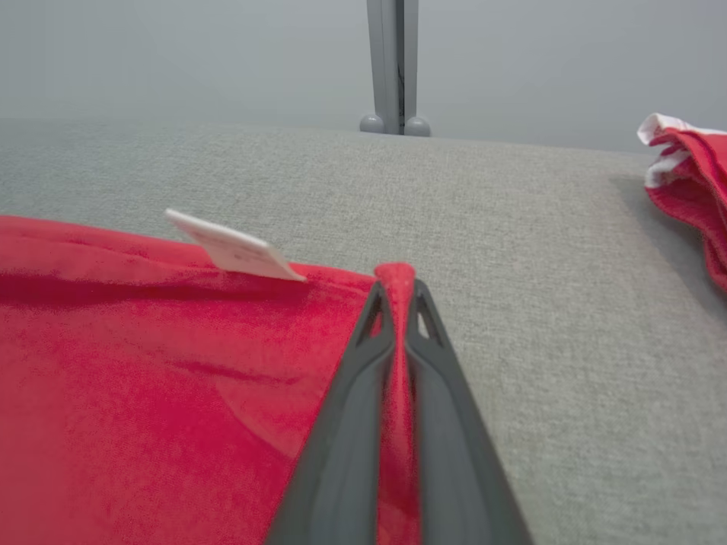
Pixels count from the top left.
Does pixel <192, 447> or pixel <239, 77> sit farther from the camera? Answer in a sentence.
Checking pixel <192, 447> against pixel <239, 77>, the farther from the camera turns out to be pixel <239, 77>.
Give the depth of pixel <303, 398> relative to the camera. Answer in a sentence.
The range from the camera to pixel <303, 398> is 5 in.
How far back from pixel <234, 444> is pixel <91, 109> along the optical axis? Answer in a sentence.
With pixel <234, 444> set to zero depth, pixel <91, 109> sits at 23 in.
By what amount is pixel <73, 309> deeper than pixel <698, 509>? Answer in a sentence.
In this image, pixel <73, 309> is behind pixel <698, 509> by roughly 3 in.
Estimate the real-world distance between pixel <234, 444> and pixel <698, 509>. Answer in a sentence.
Between pixel <234, 444> and pixel <698, 509>, the distance is 6 in.
